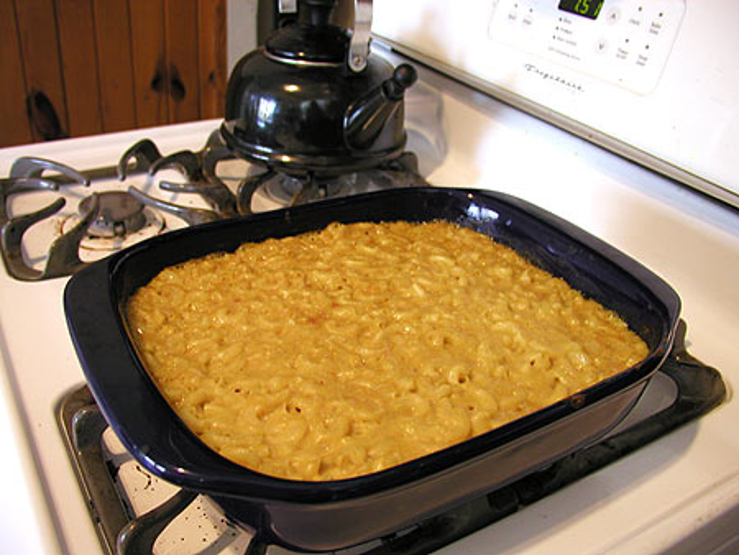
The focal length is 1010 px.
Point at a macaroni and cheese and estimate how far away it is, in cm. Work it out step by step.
Pixel: (365, 345)
Edge pixels: (143, 355), (636, 335)
Size in pixels = sqrt((636 - 143)**2 + (355 - 335)**2) = 493 px
Physical size ~ 31.0 cm
Depth = focal length * physical size / size in pixels = 1010 * 31.0 / 493 = 63.5 cm
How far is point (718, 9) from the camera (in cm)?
67.5
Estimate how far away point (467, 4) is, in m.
0.84
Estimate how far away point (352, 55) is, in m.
0.78
